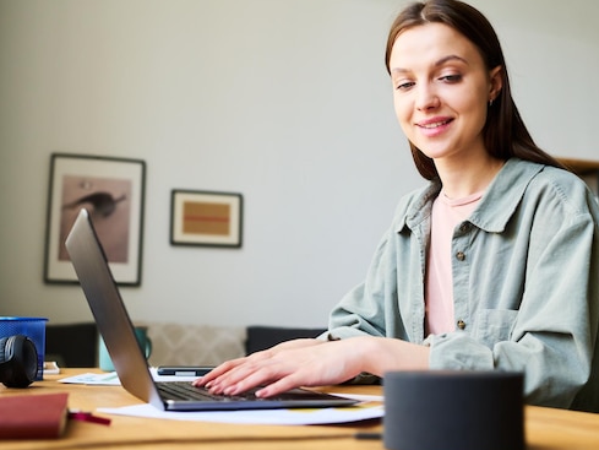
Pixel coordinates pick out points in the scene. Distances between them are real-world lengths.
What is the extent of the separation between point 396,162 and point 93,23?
194cm

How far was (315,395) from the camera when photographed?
91cm

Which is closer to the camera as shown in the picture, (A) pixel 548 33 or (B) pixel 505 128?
(B) pixel 505 128

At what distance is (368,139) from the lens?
4477 mm

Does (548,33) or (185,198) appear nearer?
(185,198)

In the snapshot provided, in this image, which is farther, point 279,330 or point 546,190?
point 279,330

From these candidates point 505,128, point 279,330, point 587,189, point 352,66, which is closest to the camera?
point 587,189

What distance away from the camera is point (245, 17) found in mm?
4318

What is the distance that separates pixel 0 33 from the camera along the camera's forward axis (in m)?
3.85

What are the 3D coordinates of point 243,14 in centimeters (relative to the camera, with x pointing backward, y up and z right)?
(-431, 125, -33)

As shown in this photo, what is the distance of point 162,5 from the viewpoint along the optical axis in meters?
4.16

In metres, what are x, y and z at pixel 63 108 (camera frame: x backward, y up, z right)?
(-3.92, 0.62, -1.27)

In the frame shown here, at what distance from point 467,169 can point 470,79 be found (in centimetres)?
19

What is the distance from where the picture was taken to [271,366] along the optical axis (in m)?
0.92

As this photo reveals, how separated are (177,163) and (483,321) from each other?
306 centimetres

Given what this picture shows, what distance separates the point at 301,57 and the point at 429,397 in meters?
4.09

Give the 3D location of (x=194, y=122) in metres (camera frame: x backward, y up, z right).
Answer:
(-4.13, 0.58, -0.60)

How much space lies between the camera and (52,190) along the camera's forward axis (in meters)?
3.82

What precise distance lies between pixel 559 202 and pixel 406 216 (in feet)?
1.29

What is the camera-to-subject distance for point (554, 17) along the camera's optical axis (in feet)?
16.7

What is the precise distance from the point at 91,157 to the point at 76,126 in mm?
187

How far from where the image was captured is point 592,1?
17.1 feet

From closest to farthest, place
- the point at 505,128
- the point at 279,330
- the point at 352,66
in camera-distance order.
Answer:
the point at 505,128
the point at 279,330
the point at 352,66
